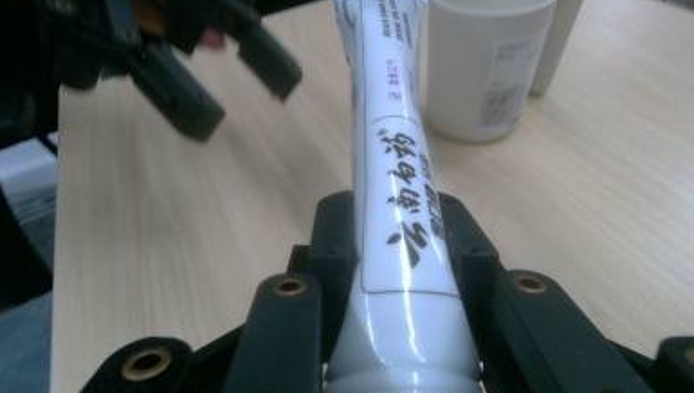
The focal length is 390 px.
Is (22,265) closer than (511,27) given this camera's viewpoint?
No

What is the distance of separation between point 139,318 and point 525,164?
0.828ft

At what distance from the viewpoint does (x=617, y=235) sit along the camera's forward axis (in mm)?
220

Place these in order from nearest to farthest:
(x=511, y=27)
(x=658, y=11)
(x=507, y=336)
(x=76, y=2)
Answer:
(x=507, y=336)
(x=76, y=2)
(x=511, y=27)
(x=658, y=11)

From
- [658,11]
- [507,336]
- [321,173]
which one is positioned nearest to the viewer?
[507,336]

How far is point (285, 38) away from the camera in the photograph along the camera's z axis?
0.404m

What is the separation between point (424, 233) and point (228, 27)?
181 millimetres

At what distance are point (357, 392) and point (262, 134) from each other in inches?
10.44

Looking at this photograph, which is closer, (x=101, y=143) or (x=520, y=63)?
(x=520, y=63)

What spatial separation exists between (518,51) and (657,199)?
12.4 cm

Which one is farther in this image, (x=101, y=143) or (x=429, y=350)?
(x=101, y=143)

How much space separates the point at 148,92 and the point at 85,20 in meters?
0.033

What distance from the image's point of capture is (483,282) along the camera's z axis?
0.255ft

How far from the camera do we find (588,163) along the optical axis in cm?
25.8

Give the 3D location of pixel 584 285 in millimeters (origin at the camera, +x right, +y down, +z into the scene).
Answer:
(123, 46, 201)

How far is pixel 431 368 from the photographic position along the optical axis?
0.063m

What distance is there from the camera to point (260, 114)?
322 millimetres

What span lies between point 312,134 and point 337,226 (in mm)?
225

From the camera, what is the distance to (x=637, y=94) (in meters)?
0.301

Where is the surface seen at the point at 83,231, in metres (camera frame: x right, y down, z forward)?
(-0.172, 0.023, 0.255)

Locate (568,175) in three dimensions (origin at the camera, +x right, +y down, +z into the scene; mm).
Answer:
(144, -13, 252)

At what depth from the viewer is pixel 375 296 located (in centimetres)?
7.1

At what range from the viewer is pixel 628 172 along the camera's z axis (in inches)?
9.83
